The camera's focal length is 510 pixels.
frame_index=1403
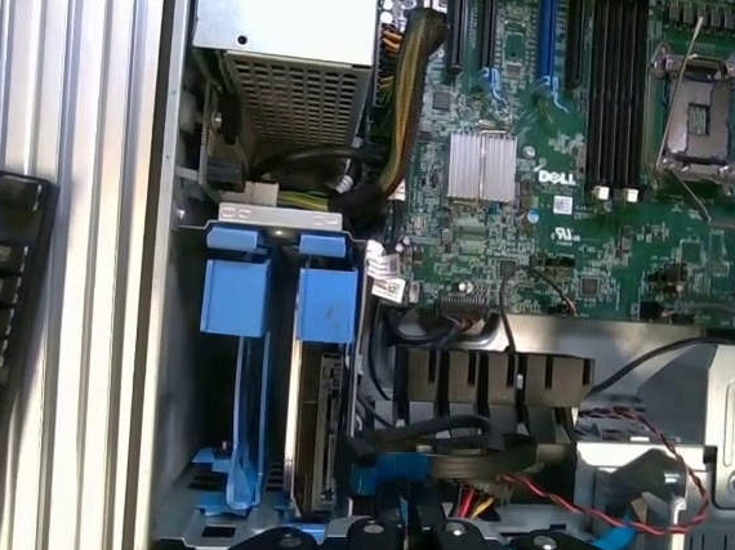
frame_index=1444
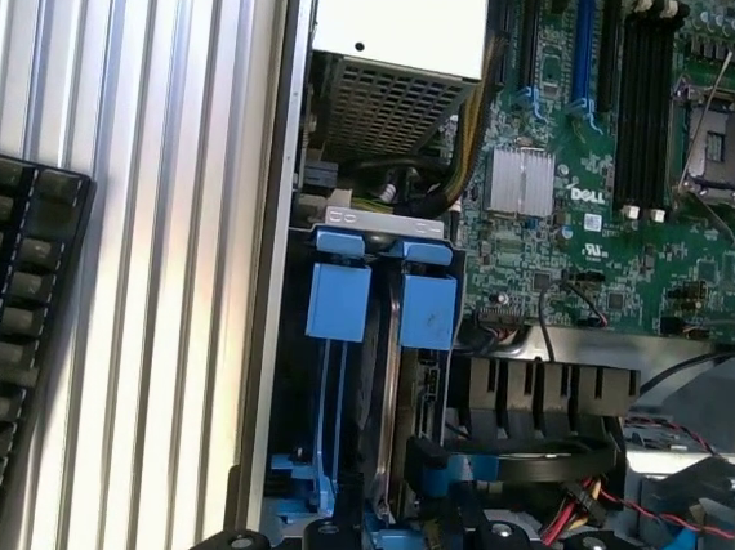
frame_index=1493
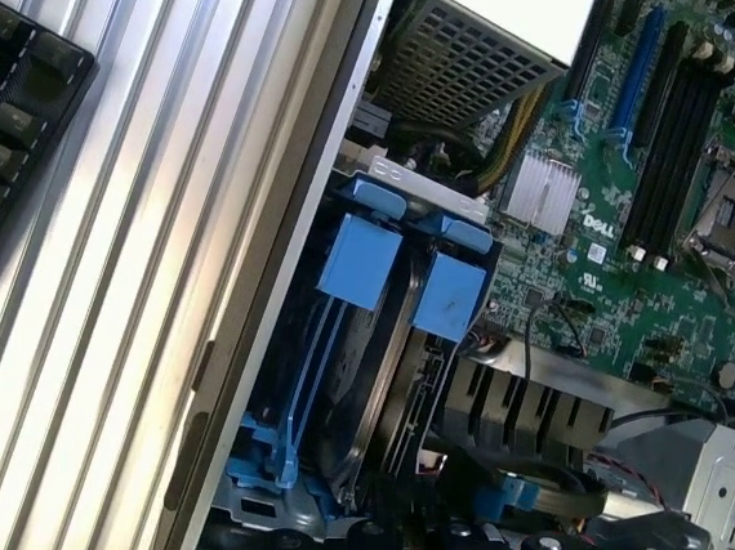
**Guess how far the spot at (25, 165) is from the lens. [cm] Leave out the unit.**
25.2

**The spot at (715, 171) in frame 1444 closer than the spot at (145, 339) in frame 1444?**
no

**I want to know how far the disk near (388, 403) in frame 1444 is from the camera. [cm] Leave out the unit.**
18.6

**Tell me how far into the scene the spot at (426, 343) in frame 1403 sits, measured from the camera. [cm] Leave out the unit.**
30.7

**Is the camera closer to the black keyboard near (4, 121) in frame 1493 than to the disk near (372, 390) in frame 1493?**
no

